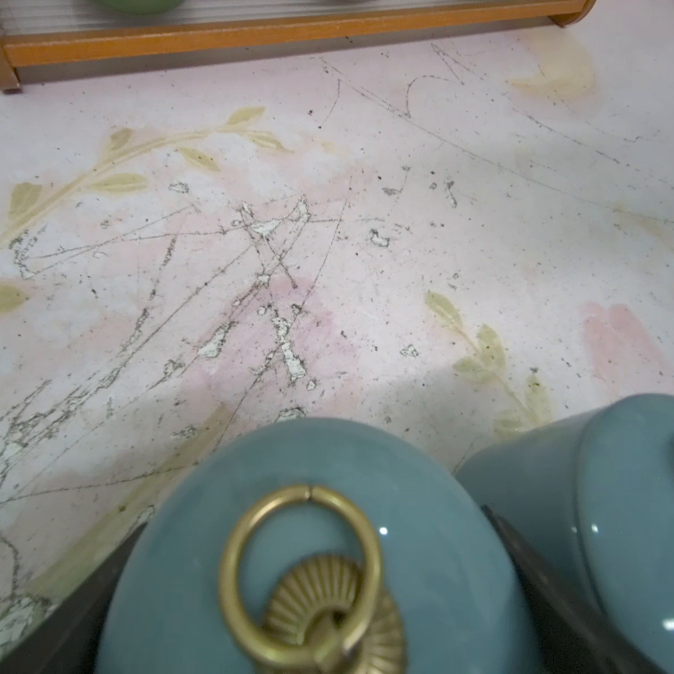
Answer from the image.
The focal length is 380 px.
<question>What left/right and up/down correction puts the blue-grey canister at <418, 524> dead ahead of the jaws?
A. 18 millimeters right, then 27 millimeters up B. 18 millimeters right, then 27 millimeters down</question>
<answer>A.</answer>
